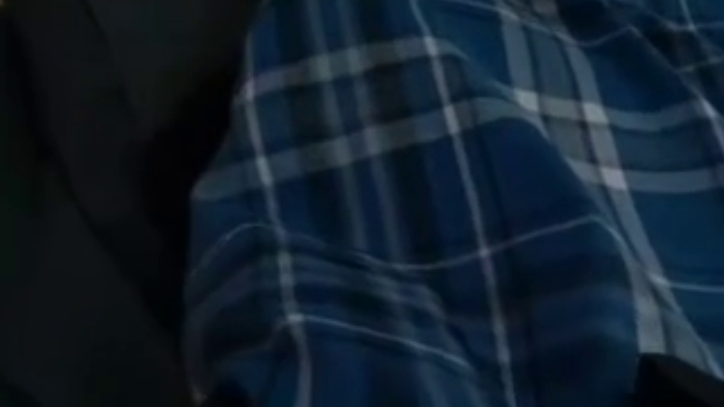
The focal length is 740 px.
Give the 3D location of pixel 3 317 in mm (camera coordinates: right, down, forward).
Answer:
(-86, 28, 180)

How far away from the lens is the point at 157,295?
0.649 feet

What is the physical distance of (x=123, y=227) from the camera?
0.199 metres

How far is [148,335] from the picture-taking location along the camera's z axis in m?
0.192

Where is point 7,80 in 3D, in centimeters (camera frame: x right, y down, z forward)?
(-9.8, -3.4, 21.3)

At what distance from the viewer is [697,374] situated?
0.093 metres

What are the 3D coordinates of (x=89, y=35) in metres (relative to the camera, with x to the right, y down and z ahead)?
(-0.076, -0.047, 0.216)

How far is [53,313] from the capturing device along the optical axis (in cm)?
18.5

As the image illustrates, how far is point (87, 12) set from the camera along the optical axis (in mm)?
219

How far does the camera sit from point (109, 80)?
0.694 feet

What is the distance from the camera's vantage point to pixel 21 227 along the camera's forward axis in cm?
19.3

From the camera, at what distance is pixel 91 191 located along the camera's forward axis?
19.9cm
